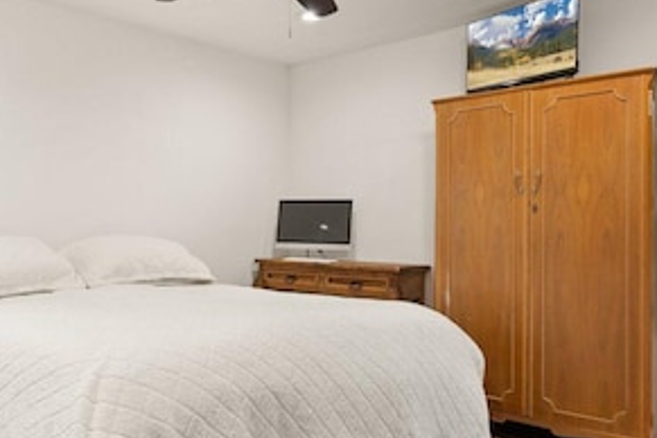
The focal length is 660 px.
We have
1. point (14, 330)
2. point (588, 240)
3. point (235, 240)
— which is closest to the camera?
point (14, 330)

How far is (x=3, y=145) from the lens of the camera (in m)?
3.33

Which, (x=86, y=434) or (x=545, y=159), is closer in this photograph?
(x=86, y=434)

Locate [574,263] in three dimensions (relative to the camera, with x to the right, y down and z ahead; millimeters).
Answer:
(1160, 221, 3508)

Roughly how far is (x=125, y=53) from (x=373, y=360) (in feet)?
8.71

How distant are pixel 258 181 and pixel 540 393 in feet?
7.97

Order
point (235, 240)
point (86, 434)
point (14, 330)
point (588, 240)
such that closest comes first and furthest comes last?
point (86, 434) → point (14, 330) → point (588, 240) → point (235, 240)

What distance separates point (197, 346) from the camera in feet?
6.15

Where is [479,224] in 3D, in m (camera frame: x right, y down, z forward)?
(0.79, 0.04, 3.83)

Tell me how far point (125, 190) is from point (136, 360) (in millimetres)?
2505

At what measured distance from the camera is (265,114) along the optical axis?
5.05 meters

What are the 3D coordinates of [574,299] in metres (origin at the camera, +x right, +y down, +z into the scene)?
(1.16, 0.40, 3.50)

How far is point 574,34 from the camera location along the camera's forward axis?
144 inches

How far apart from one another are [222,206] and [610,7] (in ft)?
8.55

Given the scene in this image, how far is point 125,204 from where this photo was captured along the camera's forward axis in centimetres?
399

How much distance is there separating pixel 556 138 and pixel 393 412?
182 centimetres

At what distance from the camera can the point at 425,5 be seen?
13.1 feet

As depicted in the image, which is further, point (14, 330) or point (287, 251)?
point (287, 251)

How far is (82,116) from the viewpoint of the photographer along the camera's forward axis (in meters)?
3.74

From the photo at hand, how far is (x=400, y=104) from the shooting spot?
4.65 m

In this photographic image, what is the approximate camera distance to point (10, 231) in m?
3.34

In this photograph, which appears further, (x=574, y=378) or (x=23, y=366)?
(x=574, y=378)

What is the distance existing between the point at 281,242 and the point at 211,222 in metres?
0.57
